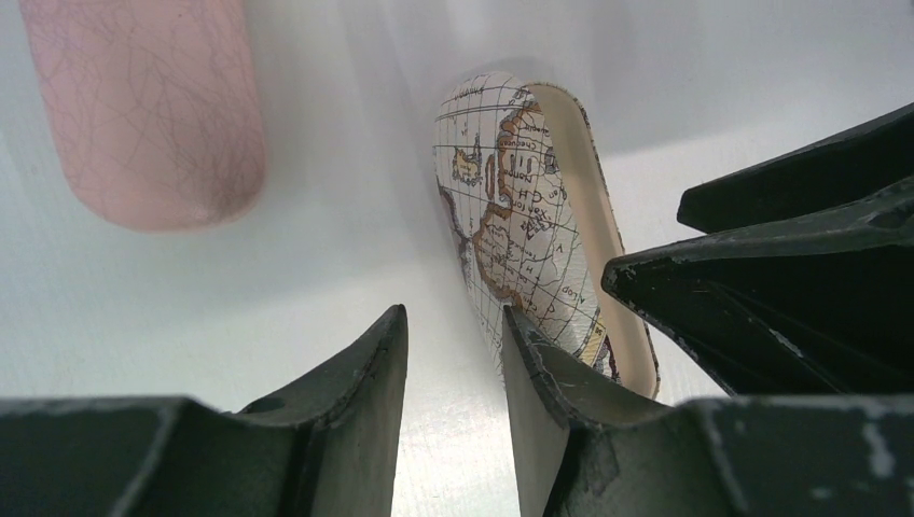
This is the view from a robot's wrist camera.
lateral correction for the pink case at (143, 67)	Left: 95 millimetres
lateral move to align with the map-patterned case at (502, 191)	Right: 15 millimetres
the map-patterned case at (502, 191) axial distance ahead of gripper	24 millimetres
